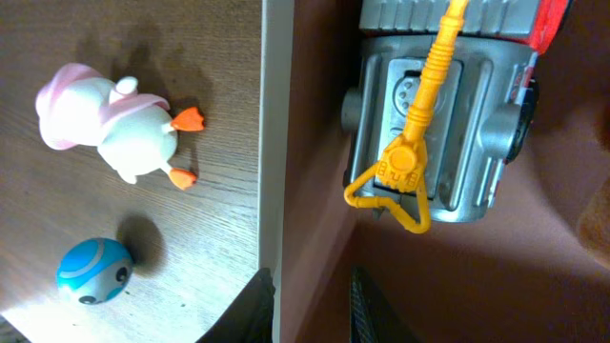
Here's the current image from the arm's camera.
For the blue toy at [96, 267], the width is 0.056 m.
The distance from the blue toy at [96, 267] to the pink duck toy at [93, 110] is 0.137 m.
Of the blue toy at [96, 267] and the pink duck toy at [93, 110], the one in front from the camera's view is the pink duck toy.
